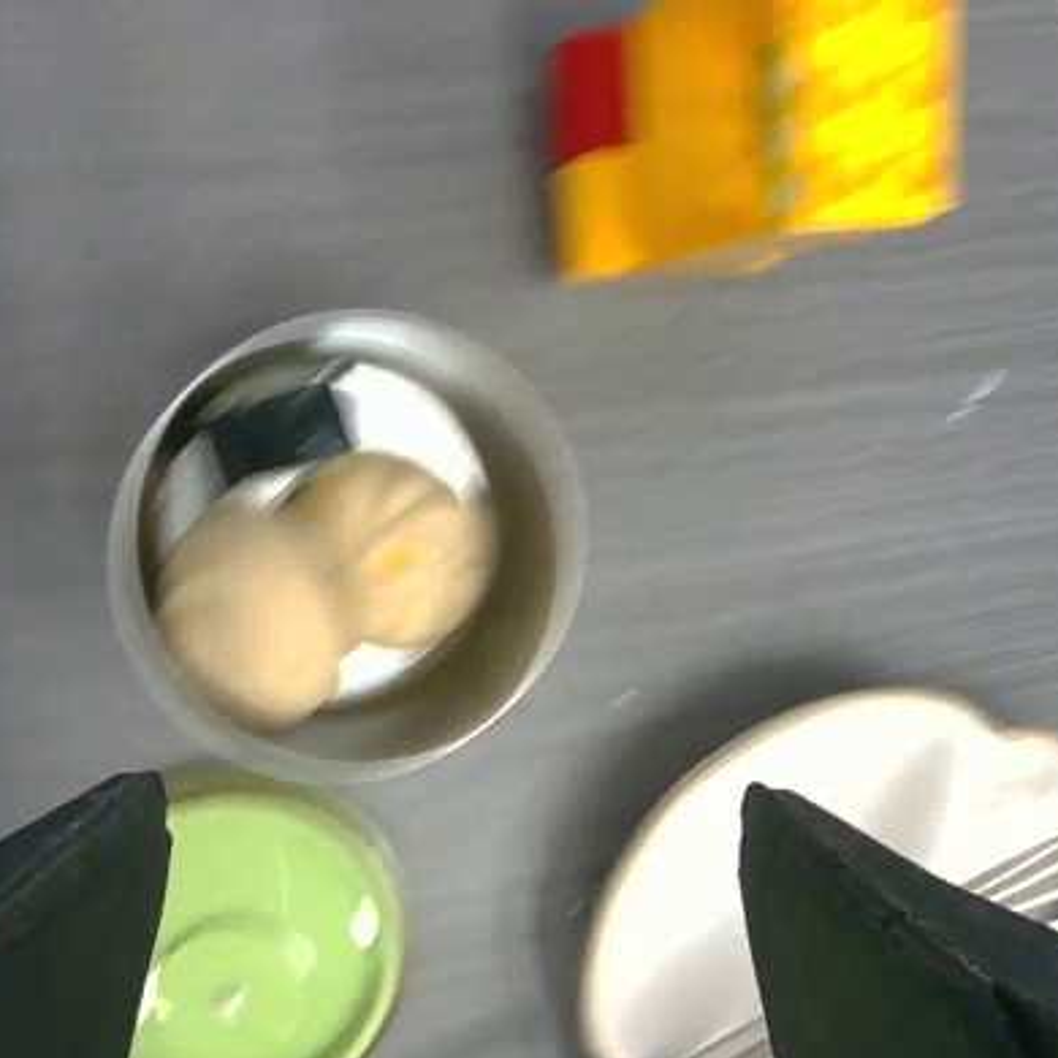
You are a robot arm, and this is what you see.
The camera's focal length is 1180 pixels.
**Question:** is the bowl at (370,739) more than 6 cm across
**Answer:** Yes.

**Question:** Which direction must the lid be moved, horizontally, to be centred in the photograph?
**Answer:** Right.

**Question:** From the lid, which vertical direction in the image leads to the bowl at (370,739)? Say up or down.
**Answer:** Up.

